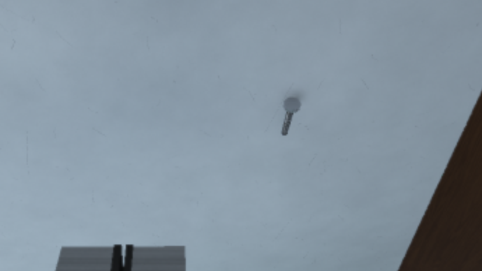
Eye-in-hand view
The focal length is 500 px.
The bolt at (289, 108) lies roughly 25.6 cm from the fingertips.
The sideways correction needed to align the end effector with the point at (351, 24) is 12.1 cm to the right.
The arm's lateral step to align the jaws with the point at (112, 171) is 3.8 cm to the left.
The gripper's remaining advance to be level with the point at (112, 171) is 26.2 cm.
